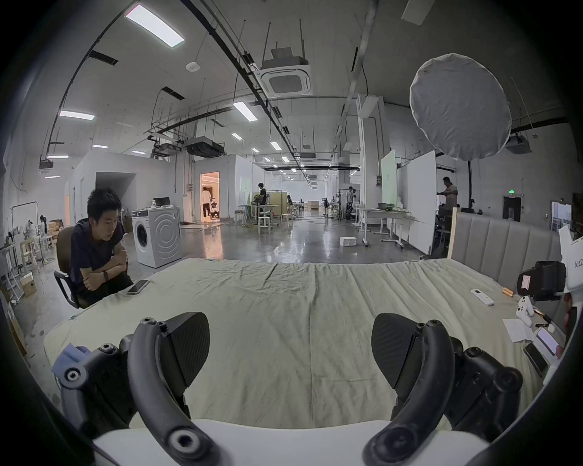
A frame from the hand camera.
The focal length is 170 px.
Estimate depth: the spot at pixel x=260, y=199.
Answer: The camera is 6345mm from the spot at pixel x=260, y=199.
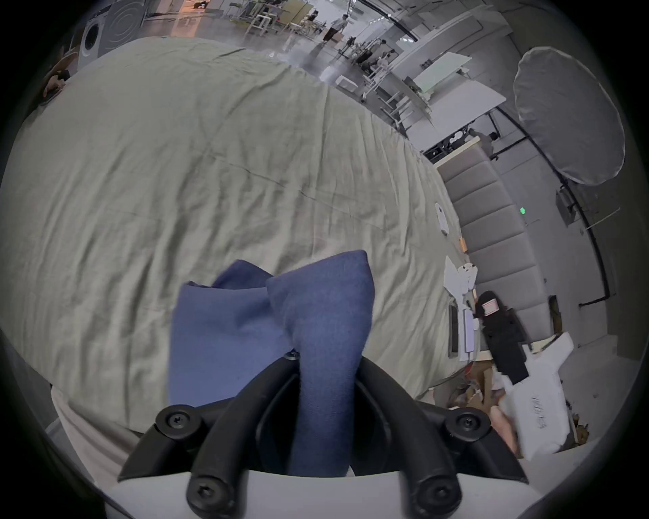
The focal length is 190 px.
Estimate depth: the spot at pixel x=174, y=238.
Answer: The camera is 181mm from the spot at pixel x=174, y=238.
